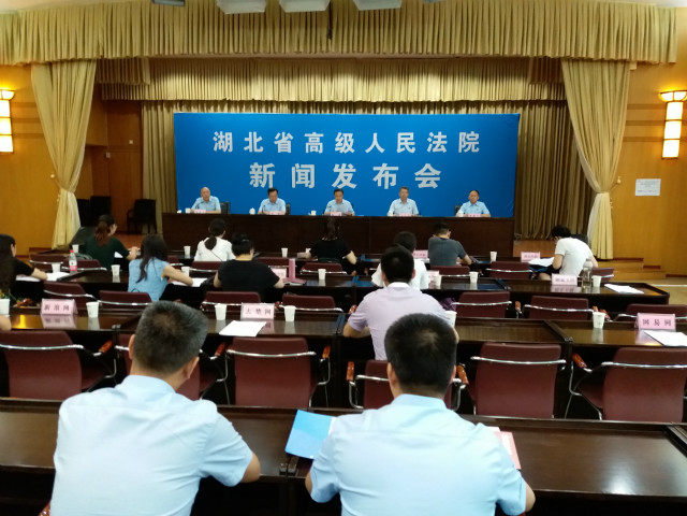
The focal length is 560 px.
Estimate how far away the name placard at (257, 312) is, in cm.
351.2
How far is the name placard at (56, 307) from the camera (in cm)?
379.4
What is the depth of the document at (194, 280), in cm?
469.7
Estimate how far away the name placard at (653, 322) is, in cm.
353.9
